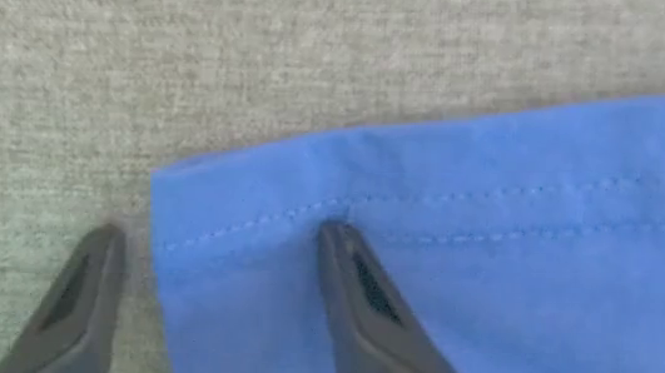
From the camera's point of view, is point (44,157) more than 47 millimeters away? Return a boolean.
true
Is point (592,58) farther from the camera than point (30,175), or is it the other way around? Answer in a sentence.
The farther one is point (592,58).
Distance of point (30,175) relative to point (44,157)? Answer in a sentence.
I get 4 millimeters.
At what distance from the camera does point (102,73) appear? Tell me briefly.
Somewhere near 114 millimeters.
Any idea how far point (102,73) is from point (592,58)? Answer in a sentence.
It's about 96 millimeters.
Is the gap between the camera and point (208,109) smaller than 300 millimeters? Return a boolean.
true
